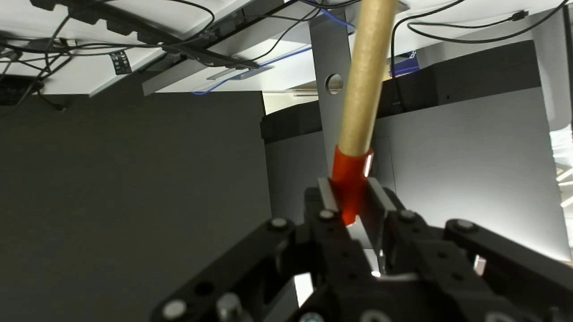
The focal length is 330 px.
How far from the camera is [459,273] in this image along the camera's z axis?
0.090m

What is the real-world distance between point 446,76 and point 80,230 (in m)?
1.031

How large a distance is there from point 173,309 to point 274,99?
1648 mm

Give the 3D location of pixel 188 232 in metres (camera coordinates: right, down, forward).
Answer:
(-0.357, 0.264, 1.208)

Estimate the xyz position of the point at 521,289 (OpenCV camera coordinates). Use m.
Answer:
(0.072, 0.040, 0.101)

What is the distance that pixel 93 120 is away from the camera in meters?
1.000

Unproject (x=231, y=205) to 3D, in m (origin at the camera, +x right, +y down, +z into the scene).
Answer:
(-0.224, 0.185, 1.348)

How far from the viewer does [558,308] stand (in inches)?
3.66

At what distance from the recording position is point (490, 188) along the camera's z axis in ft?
1.844

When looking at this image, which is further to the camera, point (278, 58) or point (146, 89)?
point (146, 89)

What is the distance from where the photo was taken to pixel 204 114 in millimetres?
1278

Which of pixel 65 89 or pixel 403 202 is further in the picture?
pixel 65 89

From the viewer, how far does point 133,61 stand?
0.652 meters

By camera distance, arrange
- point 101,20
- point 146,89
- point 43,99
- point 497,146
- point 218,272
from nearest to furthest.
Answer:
point 218,272 → point 101,20 → point 497,146 → point 43,99 → point 146,89

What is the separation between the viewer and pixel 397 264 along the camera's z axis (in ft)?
0.378

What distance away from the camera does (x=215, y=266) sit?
9.8 cm

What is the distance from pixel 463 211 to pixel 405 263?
22.20 inches

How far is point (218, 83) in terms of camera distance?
1.066m

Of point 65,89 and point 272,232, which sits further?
point 65,89

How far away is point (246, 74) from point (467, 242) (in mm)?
966

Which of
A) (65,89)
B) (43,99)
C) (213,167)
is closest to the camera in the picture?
(65,89)

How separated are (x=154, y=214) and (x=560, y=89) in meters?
1.424

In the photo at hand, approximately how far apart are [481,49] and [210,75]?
86.1 centimetres
